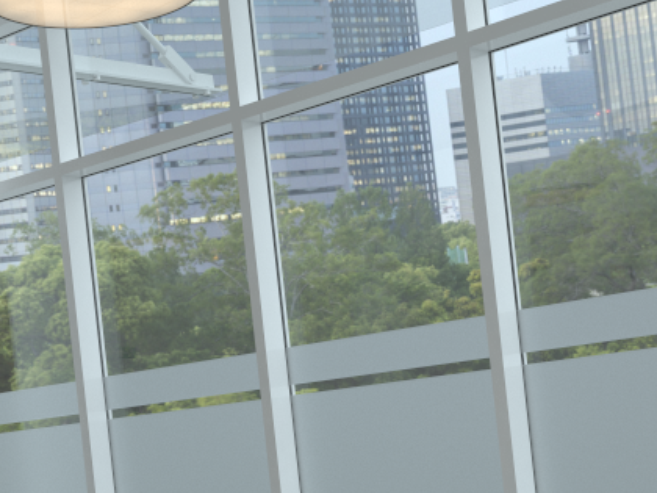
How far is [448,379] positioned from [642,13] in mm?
2060

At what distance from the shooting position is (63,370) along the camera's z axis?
30.5 feet

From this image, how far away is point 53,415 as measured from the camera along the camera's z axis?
9.33 metres

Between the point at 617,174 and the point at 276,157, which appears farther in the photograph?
the point at 276,157

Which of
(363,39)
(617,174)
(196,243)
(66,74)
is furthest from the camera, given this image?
(66,74)

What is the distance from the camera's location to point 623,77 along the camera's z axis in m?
6.75

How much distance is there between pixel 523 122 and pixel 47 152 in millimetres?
3684

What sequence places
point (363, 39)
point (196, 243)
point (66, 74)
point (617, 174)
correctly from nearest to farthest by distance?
point (617, 174) → point (363, 39) → point (196, 243) → point (66, 74)

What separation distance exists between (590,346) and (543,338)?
27cm

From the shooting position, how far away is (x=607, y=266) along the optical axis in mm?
6762

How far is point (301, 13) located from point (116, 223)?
1.91 meters

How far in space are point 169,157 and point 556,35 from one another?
2.75 m

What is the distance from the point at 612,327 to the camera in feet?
22.1

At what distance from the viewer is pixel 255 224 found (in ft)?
26.5

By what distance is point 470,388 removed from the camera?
725cm

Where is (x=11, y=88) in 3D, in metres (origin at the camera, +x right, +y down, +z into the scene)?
(-2.17, -1.07, 9.67)

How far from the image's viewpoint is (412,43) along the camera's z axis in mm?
7577

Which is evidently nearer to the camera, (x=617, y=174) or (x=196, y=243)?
(x=617, y=174)

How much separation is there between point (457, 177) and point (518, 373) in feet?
3.57

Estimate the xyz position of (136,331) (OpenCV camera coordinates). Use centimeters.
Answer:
(-123, 54, 887)

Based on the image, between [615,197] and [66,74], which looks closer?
[615,197]

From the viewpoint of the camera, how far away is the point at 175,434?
863 centimetres

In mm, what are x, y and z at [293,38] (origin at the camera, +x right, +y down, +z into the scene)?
(-202, -1169, 8117)
